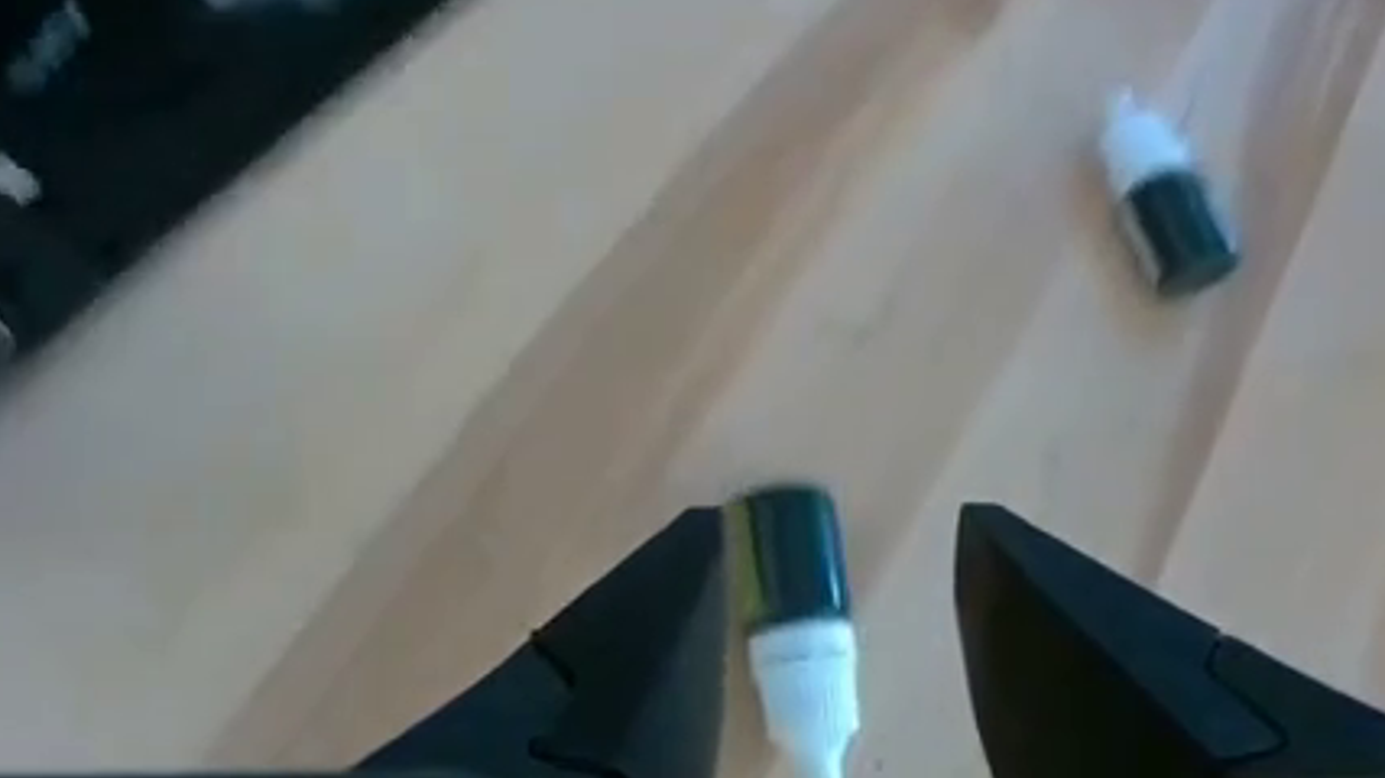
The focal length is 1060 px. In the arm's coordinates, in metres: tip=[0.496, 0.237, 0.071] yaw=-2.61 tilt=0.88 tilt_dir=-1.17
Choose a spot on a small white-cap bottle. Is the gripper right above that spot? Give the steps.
Small white-cap bottle: pixel (786, 562)
Where the gripper would land: (763, 704)
Offset right in the picture ≈ 0.002 m
Offset up in the picture ≈ 0.022 m
Picture right, in the arm's axes = (cos(yaw), sin(yaw)) = (cos(-2.61), sin(-2.61)) = (-0.862, -0.507)
Picture up, in the arm's axes = (-sin(yaw), cos(yaw)) = (0.507, -0.862)
Move = offset right × picture right + offset up × picture up = 0.002 × (-0.862, -0.507) + 0.022 × (0.507, -0.862) = (0.009, -0.020) m
Goal = tip + move = (0.496, 0.237) + (0.009, -0.020) = (0.505, 0.217) m
Distance to move = √(0.009² + (-0.020)²) = 0.022 m
Lined up (within 0.02 m)? 0.022 ≥ 0.02, so no
